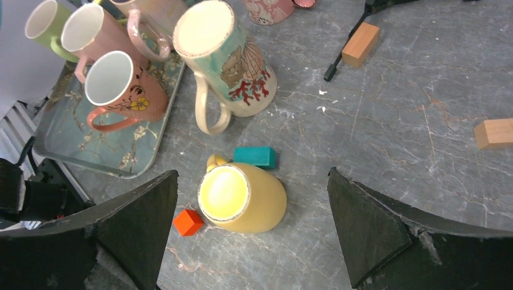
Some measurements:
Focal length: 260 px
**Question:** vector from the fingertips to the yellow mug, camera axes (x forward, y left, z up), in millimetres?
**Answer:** (98, 12, -28)

